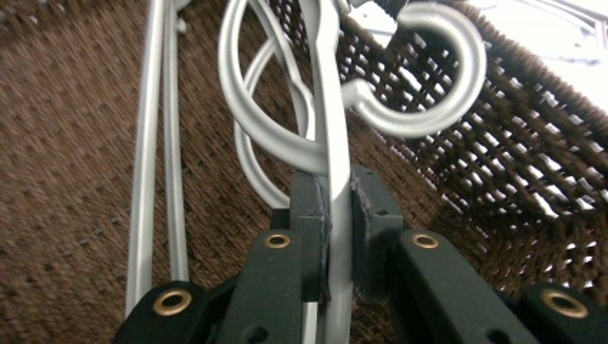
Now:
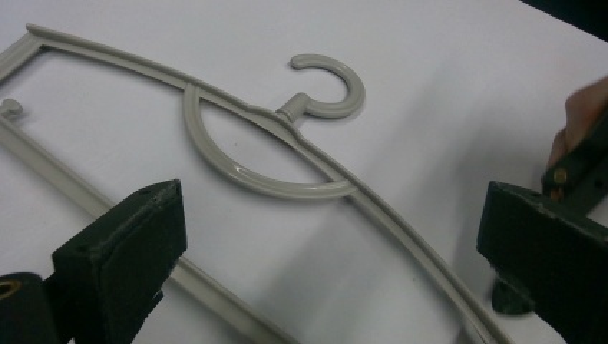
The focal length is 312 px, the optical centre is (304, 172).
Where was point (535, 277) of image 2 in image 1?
on the gripper
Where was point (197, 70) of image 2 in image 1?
out of view
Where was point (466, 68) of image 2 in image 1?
out of view
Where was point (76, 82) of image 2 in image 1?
out of view
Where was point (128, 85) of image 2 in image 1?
out of view
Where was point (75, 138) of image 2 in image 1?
out of view
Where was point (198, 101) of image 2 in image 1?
out of view
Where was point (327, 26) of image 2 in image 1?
out of view
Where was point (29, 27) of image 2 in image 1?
out of view
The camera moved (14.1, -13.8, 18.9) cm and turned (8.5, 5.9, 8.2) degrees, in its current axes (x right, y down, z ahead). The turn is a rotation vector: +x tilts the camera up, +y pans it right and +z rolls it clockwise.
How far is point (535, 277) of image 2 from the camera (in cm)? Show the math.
In image 1: it moves with the camera, so can't triangulate
Depth ~ 7.4 cm
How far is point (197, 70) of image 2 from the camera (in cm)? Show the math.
In image 1: out of view, so can't triangulate
Depth ~ 22.0 cm
